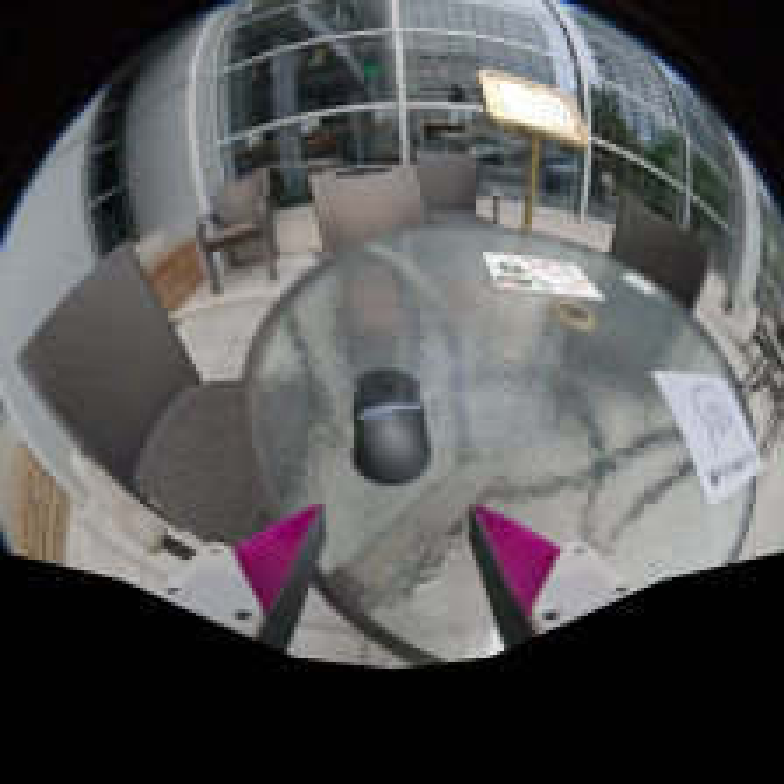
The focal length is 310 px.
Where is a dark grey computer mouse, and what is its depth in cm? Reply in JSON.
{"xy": [386, 428], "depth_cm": 23.1}
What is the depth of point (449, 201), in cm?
210.7
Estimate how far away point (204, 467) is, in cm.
64.1
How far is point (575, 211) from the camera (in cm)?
228.9
